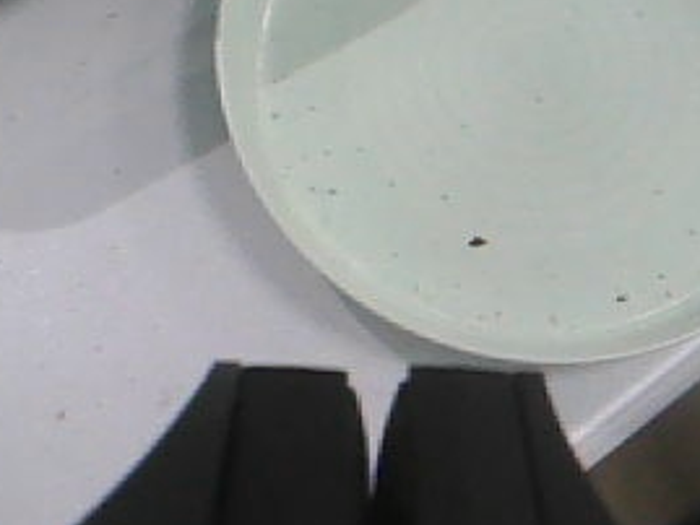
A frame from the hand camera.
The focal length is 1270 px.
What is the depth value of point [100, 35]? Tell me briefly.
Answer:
Relative to the camera, point [100, 35] sits at a depth of 0.379 metres.
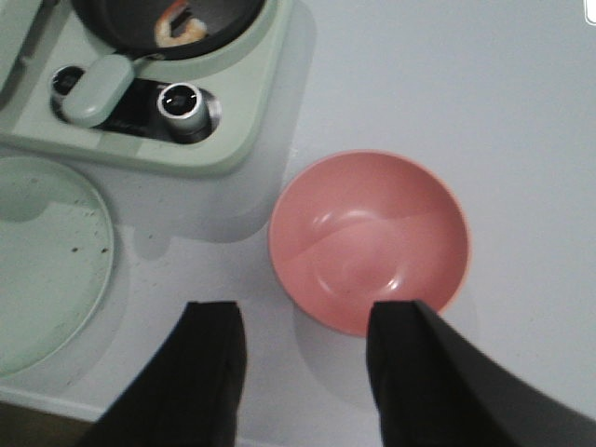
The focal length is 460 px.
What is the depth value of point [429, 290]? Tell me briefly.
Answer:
Relative to the camera, point [429, 290] sits at a depth of 0.323 metres.
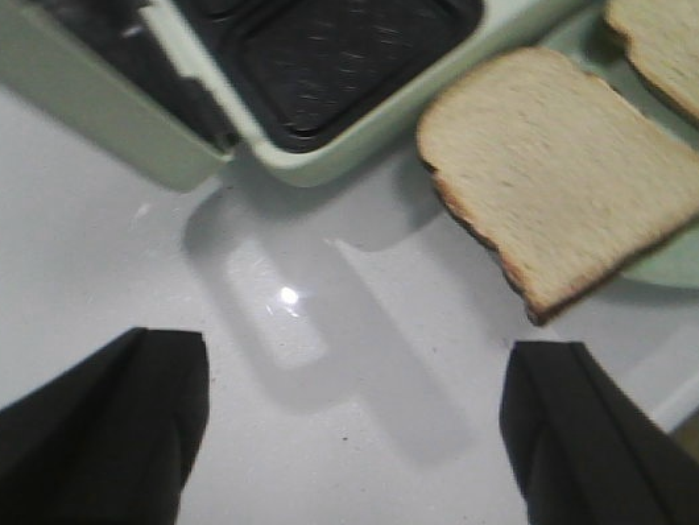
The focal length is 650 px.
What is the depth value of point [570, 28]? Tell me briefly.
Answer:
Relative to the camera, point [570, 28] sits at a depth of 0.368 metres.
